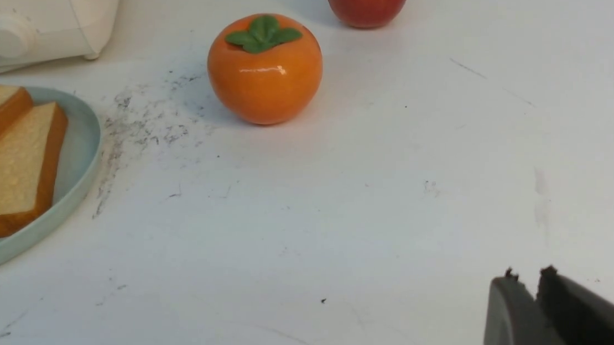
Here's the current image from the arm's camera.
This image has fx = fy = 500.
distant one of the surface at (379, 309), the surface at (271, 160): surface at (271, 160)
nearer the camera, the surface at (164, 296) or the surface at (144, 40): surface at (164, 296)
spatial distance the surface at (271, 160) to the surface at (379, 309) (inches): 5.4
